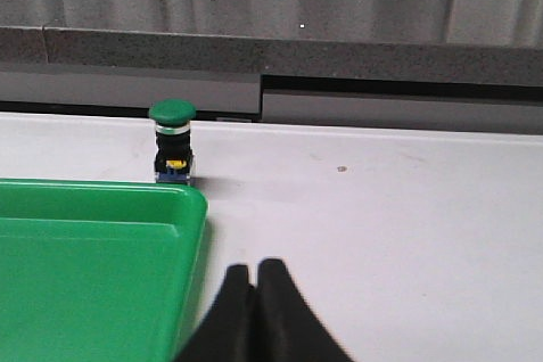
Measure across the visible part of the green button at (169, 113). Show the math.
Physical size ≈ 3.7 cm
Opposite edges: (148, 113), (195, 113)
Apparent size = 195 - 148 = 47 px
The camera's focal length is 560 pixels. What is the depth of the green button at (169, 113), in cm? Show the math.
Depth = focal length · physical size / apparent size = 560 · 3.7 / 47 = 44.1 cm
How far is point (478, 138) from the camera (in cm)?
58.7
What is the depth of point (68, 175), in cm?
50.6
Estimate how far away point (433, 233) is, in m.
0.44
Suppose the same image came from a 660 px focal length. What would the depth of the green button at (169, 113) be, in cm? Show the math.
Depth = focal length · physical size / apparent size = 660 · 3.7 / 47 = 52.0 cm
